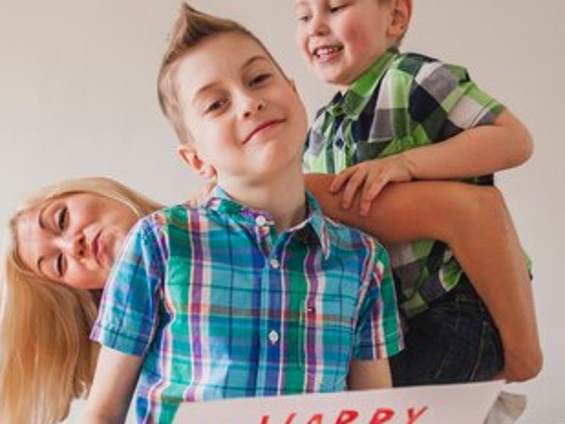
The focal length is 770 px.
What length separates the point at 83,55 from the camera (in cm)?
231

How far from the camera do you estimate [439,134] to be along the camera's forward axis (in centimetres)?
92

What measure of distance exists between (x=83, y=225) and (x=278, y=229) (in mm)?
455

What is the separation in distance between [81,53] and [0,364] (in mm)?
1427

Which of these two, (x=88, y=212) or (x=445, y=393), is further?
(x=88, y=212)

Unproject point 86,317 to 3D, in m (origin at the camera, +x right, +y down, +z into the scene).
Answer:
(-0.31, 0.17, 1.19)

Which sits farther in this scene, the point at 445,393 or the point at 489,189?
the point at 489,189

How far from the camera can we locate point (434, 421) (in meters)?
0.67

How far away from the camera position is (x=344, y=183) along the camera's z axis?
0.87 meters

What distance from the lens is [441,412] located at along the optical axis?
68 cm

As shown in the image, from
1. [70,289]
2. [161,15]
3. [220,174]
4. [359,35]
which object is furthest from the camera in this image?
[161,15]

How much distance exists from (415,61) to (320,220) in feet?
0.91

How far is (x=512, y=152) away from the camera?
894 mm

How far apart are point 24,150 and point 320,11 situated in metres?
1.50

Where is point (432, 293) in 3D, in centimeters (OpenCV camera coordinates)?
(17, 9, 88)

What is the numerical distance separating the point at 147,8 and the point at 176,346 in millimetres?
1807

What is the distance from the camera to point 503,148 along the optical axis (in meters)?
0.89

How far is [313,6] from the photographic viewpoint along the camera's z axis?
39.2 inches

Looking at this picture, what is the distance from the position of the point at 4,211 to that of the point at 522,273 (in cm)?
172

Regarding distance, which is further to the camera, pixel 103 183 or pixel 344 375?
pixel 103 183

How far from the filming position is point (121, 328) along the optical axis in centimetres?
72

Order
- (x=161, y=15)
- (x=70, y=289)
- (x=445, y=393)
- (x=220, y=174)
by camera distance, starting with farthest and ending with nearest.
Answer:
(x=161, y=15)
(x=70, y=289)
(x=220, y=174)
(x=445, y=393)

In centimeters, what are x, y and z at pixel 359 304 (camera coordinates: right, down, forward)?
(8, 9, 78)
